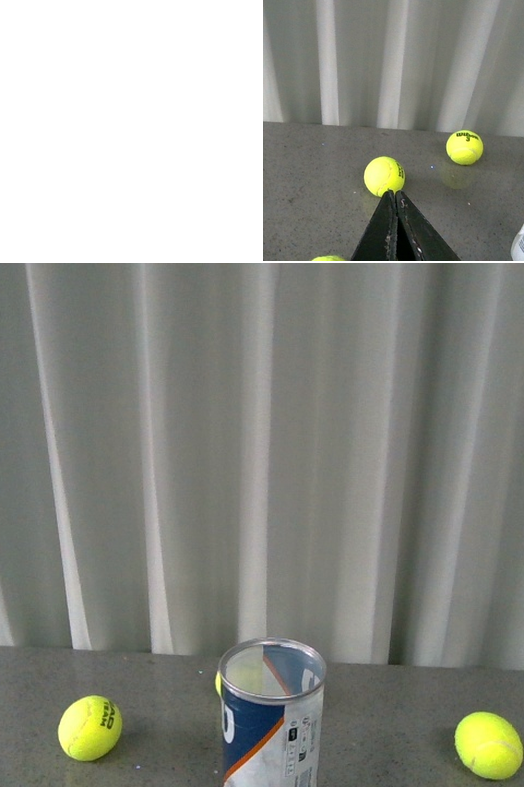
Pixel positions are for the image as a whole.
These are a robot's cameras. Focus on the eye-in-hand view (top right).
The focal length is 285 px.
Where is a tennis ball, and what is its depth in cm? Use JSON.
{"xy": [384, 175], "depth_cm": 44.4}
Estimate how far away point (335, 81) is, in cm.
60.1
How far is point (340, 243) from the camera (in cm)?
39.4
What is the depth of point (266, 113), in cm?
66.9
